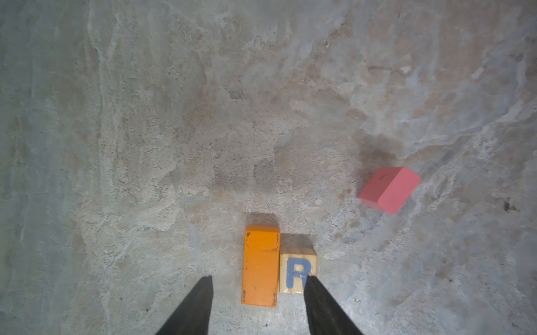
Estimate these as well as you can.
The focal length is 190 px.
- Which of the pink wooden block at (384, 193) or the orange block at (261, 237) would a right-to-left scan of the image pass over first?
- the pink wooden block
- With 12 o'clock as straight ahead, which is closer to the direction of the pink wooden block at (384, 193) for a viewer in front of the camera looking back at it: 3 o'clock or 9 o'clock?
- 9 o'clock
